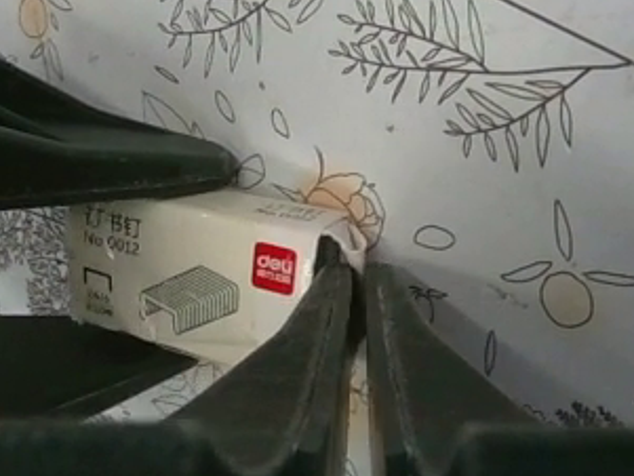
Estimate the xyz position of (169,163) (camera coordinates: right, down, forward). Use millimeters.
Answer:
(-27, -14, 155)

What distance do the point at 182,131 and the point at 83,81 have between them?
0.120ft

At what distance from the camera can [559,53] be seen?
0.394ft

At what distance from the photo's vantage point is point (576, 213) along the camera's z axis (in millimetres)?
125

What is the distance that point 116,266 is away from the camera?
0.541 ft

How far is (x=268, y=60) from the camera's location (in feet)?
0.523

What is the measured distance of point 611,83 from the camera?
116mm

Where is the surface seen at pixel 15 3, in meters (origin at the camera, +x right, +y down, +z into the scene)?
(-0.077, -0.060, 0.212)

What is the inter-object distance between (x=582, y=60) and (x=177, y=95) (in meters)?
0.092

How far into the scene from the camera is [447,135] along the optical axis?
0.137m

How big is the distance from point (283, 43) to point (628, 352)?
0.083 metres

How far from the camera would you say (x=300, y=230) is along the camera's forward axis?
0.478 ft

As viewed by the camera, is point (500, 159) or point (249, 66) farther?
point (249, 66)

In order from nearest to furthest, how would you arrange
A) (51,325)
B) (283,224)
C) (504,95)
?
(504,95) < (283,224) < (51,325)

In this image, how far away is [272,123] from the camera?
16.3 centimetres

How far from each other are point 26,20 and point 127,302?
0.292ft

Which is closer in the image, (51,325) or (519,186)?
(519,186)

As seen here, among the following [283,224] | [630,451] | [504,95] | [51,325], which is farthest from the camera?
[51,325]

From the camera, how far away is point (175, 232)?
0.514 ft

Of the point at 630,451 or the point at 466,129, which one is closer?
the point at 630,451

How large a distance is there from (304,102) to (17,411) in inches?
2.91

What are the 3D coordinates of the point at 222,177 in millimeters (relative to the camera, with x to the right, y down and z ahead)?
(-19, -12, 165)

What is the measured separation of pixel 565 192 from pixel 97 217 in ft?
0.294
